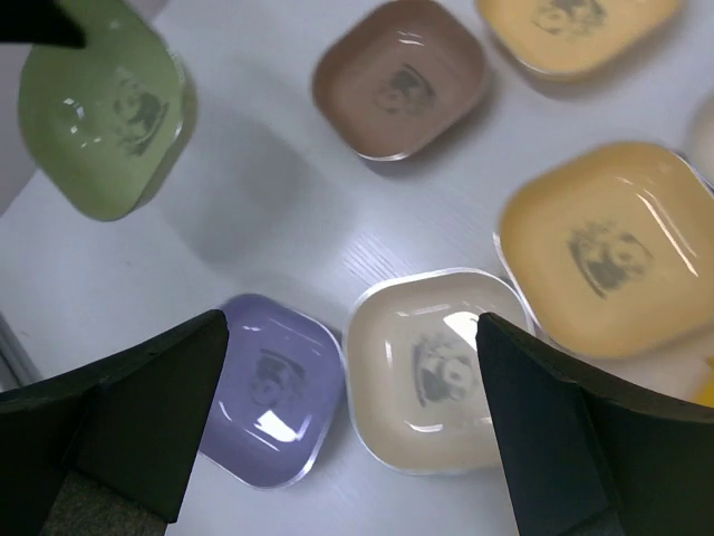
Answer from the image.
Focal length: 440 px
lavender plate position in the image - (x=268, y=391)
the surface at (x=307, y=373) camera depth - 0.39m
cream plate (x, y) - (x=441, y=380)
